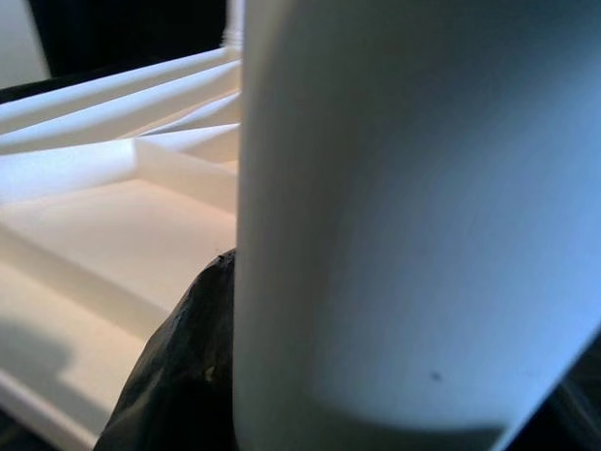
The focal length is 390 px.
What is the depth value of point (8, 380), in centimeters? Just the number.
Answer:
15.2
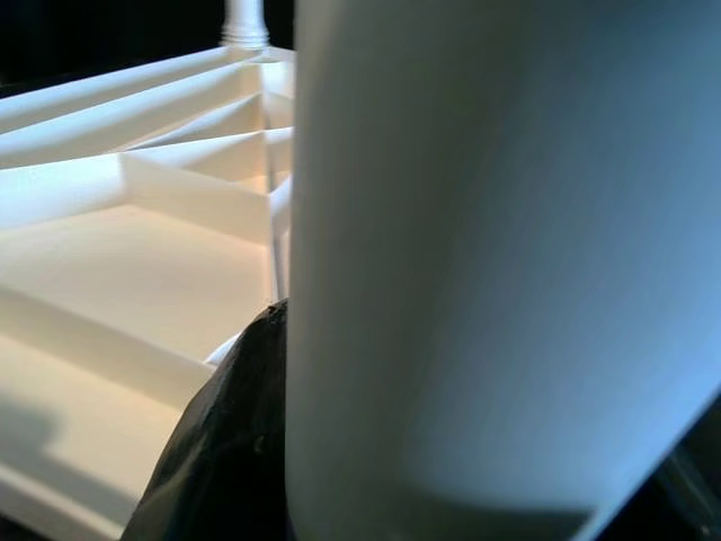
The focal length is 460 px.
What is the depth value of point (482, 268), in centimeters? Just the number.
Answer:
4.9
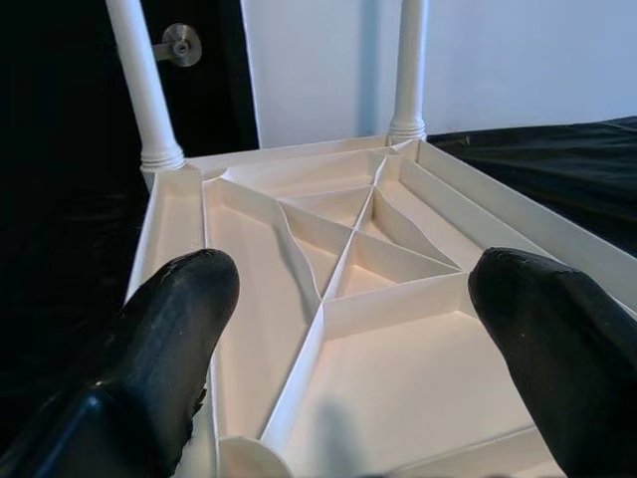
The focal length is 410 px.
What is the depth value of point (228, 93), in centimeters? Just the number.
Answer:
62.5
